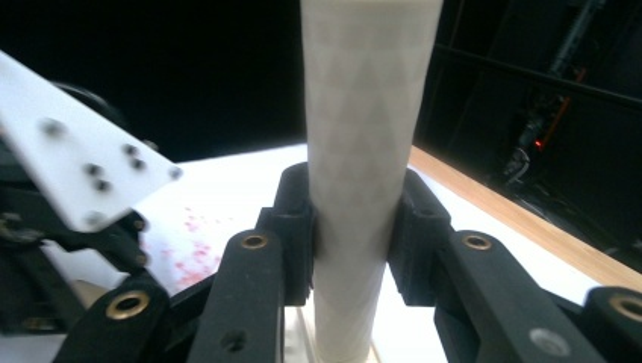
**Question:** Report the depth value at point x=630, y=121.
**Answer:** The camera is 1336 mm from point x=630, y=121.

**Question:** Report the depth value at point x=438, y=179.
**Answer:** The camera is 482 mm from point x=438, y=179.

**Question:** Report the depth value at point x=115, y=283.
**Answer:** The camera is 243 mm from point x=115, y=283.

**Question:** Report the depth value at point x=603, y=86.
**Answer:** The camera is 1489 mm from point x=603, y=86.

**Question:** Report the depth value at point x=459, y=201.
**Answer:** The camera is 408 mm from point x=459, y=201.

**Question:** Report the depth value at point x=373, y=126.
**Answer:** The camera is 66 mm from point x=373, y=126.

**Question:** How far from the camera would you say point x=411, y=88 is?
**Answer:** The camera is 65 mm from point x=411, y=88.

